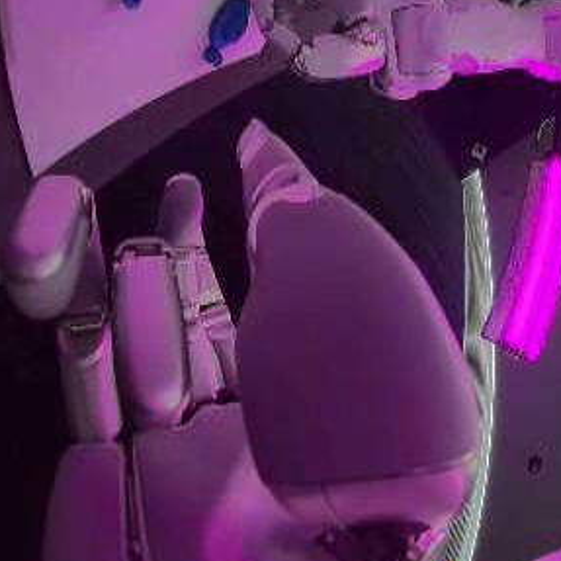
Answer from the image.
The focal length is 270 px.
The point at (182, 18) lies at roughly 19.0 cm from the camera.
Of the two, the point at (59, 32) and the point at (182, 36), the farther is the point at (182, 36).
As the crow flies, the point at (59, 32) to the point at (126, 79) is 10.0 cm.
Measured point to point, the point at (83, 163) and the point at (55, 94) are 10.8 cm apart.
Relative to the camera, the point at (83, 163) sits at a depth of 22.5 cm.
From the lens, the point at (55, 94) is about 13.0 cm away.
